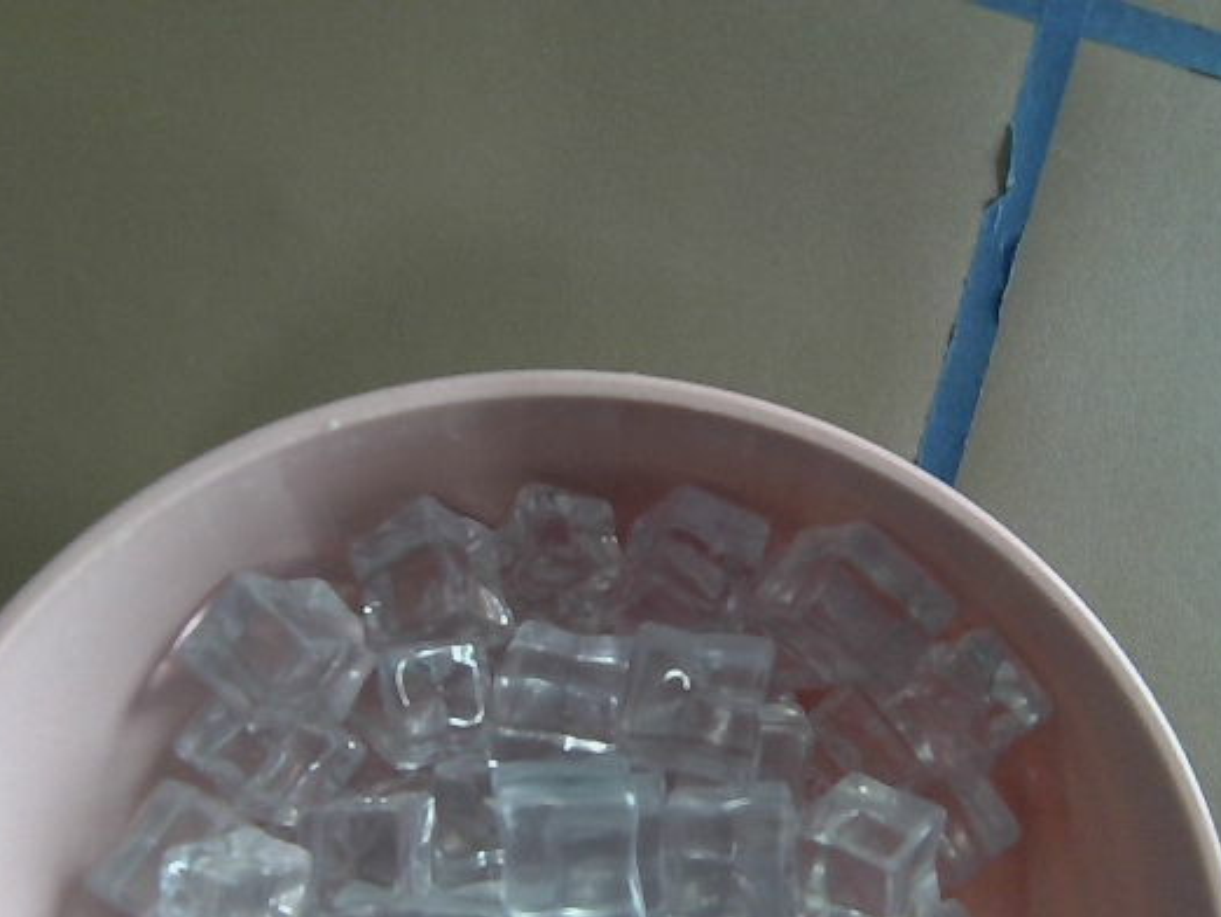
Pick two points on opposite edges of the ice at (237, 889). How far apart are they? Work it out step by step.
Real size ≈ 2.4 cm
Opposite edges: (161, 885), (306, 893)
Size in the image = √((306 - 161)² + (893 - 885)²) = 145 px
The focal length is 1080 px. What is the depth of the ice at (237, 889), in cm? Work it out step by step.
Depth = focal length · real size / size in the image = 1080 · 2.4 / 145 = 17.9 cm
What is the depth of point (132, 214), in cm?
23.7
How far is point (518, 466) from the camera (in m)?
0.189
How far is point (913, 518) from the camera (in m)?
0.163
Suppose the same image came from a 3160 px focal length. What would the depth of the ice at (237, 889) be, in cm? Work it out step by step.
Depth = focal length · real size / size in the image = 3160 · 2.4 / 145 = 52.3 cm
